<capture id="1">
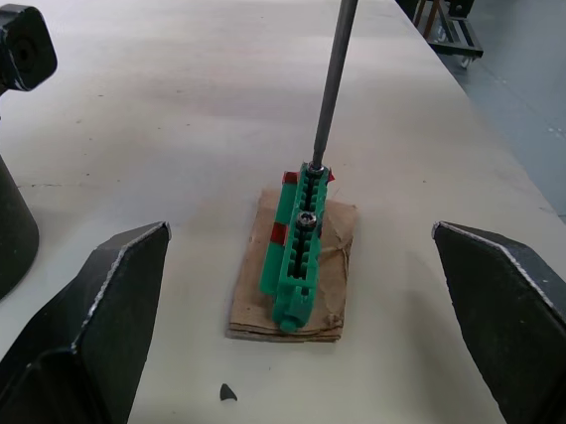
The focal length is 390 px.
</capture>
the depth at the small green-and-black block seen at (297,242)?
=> About 0.098 metres from the camera.
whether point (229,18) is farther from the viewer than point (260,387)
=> Yes
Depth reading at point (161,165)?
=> 0.138 metres from the camera.
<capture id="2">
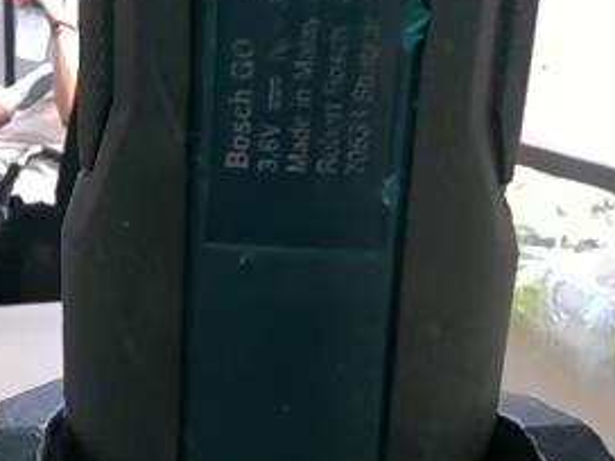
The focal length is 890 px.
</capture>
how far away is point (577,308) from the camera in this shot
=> Somewhere near 0.635 metres.
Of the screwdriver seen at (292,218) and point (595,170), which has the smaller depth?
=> I'd say the screwdriver seen at (292,218).
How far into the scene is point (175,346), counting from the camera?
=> Approximately 0.064 metres.
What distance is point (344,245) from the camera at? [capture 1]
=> It's about 0.111 metres away.
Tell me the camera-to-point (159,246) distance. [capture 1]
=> Estimated at 0.097 metres.
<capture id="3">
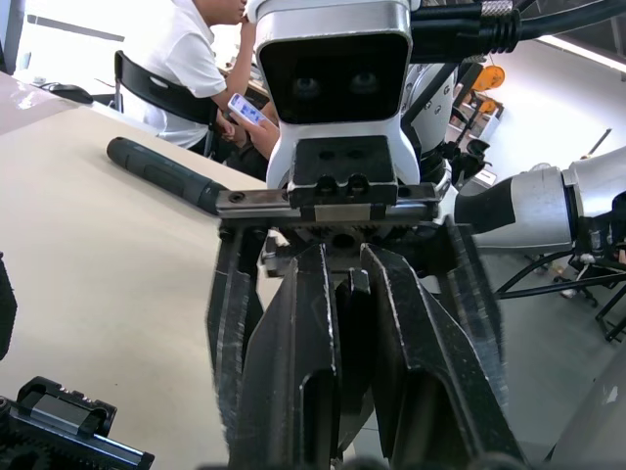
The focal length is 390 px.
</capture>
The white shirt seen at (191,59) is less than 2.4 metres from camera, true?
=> Yes
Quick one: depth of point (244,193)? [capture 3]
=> Depth: 0.133 metres.
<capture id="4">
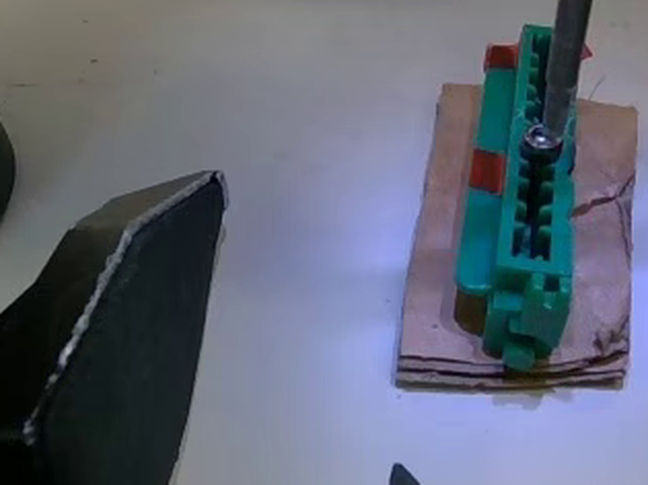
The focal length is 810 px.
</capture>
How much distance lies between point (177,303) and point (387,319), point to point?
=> About 0.026 metres, straight-line.
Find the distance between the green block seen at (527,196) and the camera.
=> That's 0.095 metres.
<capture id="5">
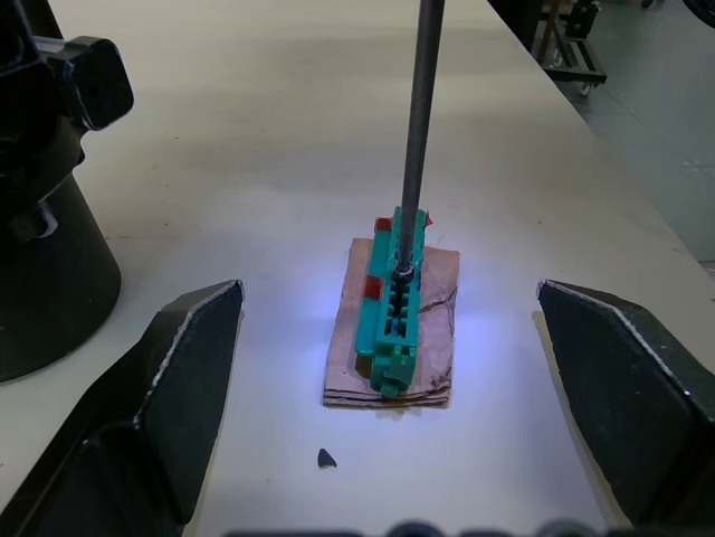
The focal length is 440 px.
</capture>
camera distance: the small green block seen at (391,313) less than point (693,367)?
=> No
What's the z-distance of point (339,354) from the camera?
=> Roughly 0.099 metres from the viewpoint.
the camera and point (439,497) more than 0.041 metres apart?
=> Yes
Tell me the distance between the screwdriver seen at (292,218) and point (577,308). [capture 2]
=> I get 0.605 metres.
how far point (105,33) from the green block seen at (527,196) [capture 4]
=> Somewhere around 0.085 metres.
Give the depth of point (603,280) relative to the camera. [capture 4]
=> Estimated at 0.098 metres.
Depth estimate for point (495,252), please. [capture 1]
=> Its depth is about 0.076 metres.
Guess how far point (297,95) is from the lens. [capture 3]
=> Roughly 0.120 metres.
